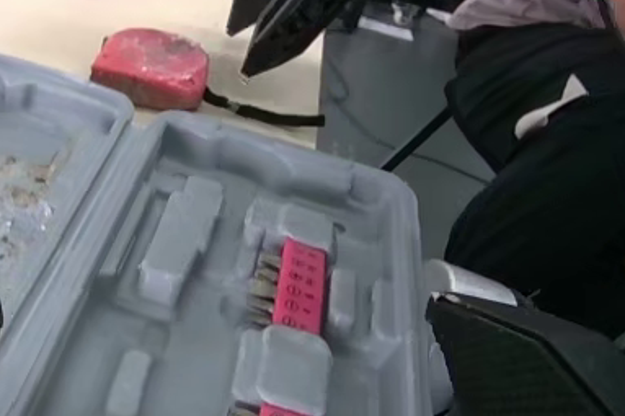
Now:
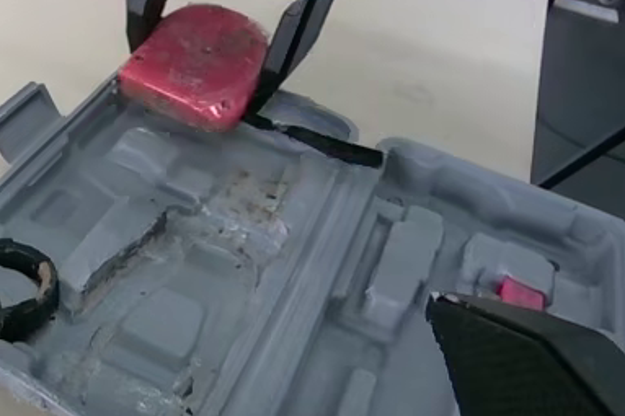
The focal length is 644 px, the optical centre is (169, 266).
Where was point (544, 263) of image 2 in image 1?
[324, 223]
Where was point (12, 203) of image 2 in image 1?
out of view
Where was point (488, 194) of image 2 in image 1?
[270, 163]
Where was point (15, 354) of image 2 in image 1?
out of view
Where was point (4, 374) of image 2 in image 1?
out of view
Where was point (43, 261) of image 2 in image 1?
out of view
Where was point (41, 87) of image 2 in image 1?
out of view
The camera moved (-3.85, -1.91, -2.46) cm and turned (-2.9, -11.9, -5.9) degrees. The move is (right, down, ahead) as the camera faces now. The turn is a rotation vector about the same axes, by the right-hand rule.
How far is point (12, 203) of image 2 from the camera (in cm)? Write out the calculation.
Match in image 1: out of view, so can't triangulate
Depth by eye ≈ 26.0 cm
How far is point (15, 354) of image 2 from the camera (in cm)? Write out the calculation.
Match in image 1: out of view, so can't triangulate
Depth by eye ≈ 21.1 cm
